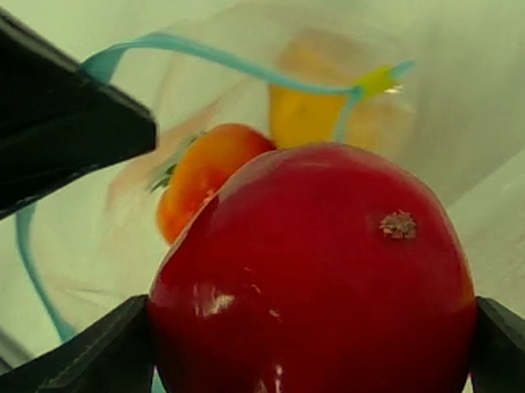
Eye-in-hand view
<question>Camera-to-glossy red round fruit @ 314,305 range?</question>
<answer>0.111 m.</answer>
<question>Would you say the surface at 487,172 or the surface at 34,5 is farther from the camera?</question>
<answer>The surface at 34,5.</answer>
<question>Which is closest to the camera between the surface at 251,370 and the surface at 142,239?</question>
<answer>The surface at 251,370.</answer>
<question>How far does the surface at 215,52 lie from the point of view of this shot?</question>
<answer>0.441 m.</answer>
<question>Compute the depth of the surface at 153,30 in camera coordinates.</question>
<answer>0.486 m.</answer>
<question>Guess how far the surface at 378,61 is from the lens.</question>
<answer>0.386 m.</answer>
